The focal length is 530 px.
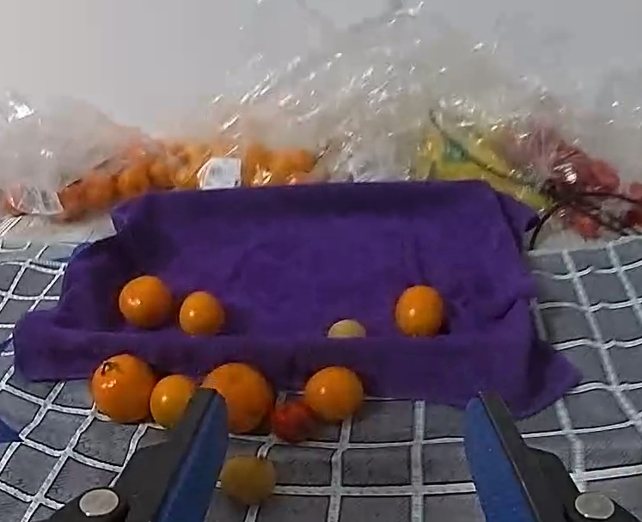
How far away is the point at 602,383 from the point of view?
11.49 inches

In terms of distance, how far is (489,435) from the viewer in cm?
9.7

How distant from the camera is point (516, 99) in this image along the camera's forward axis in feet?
1.399

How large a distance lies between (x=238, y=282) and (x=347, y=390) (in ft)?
0.540

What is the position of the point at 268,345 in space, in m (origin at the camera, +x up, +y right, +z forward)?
(-0.051, -0.032, 0.316)

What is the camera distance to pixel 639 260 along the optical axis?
0.372 m

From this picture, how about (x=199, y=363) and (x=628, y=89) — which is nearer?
(x=199, y=363)

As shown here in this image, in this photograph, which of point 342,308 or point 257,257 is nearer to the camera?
point 342,308

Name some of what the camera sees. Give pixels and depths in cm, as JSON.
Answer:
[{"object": "small pale yellow fruit", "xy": [348, 329], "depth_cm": 33.6}, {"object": "red tomato", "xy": [294, 420], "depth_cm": 29.0}, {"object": "purple towel-lined tray", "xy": [301, 233], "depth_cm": 47.6}, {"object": "yellow-green fruit", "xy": [247, 478], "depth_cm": 25.5}]

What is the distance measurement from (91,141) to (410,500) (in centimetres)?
44.9

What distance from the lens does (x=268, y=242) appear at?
47.3cm

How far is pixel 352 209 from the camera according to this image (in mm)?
479

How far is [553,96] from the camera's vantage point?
0.422 metres

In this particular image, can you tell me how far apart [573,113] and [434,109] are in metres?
0.135

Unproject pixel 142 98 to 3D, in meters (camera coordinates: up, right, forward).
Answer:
(0.204, -0.226, 0.619)

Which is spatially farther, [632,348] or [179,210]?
[179,210]

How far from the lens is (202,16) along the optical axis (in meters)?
0.553

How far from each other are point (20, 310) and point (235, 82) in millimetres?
315
